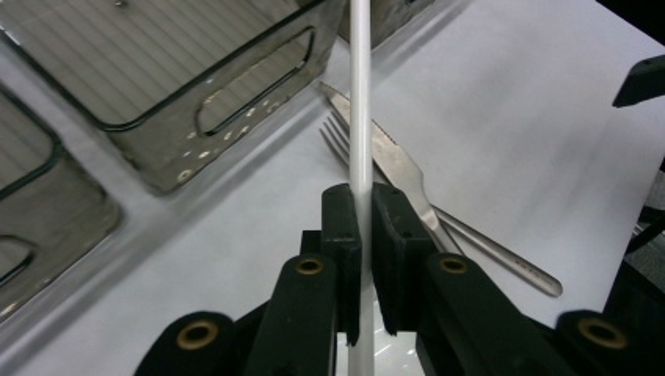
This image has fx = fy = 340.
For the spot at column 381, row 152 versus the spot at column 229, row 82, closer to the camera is the spot at column 229, row 82.
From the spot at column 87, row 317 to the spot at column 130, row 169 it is 8 centimeters.
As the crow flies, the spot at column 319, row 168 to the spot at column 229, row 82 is 8 centimeters.
